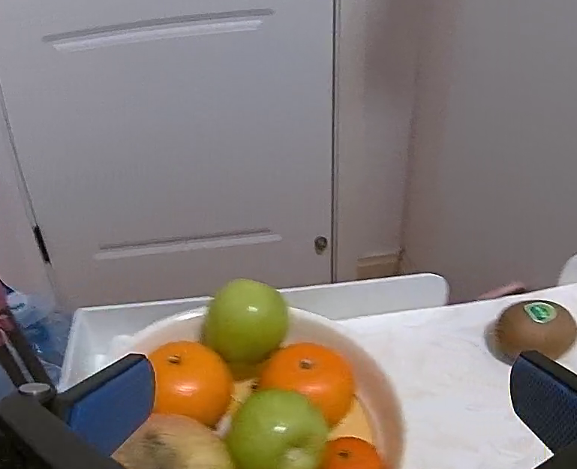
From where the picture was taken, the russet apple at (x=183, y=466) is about 9.5in away.
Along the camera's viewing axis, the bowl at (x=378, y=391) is 12.8in out.
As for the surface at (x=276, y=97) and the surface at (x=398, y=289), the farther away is the surface at (x=276, y=97).
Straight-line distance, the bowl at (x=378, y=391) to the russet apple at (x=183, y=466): 5.2in.
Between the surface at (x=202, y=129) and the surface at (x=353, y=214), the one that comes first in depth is the surface at (x=202, y=129).
